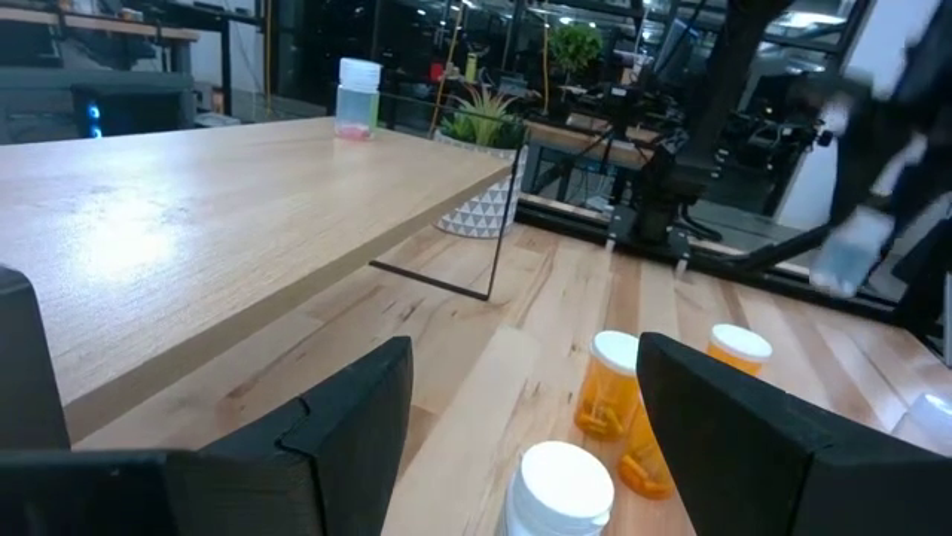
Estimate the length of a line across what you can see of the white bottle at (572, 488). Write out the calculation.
True size: about 4.3 cm
Endpoints: (507, 488), (613, 488)
Size in pixels = 613 - 507 = 106 px
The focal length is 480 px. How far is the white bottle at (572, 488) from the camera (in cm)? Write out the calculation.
Depth = focal length * true size / size in pixels = 480 * 4.3 / 106 = 19.5 cm
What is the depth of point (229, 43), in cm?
361.0
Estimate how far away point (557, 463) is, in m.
0.200
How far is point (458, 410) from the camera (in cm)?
34.6
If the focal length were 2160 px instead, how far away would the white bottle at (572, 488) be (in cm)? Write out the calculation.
Depth = focal length * true size / size in pixels = 2160 * 4.3 / 106 = 87.6 cm
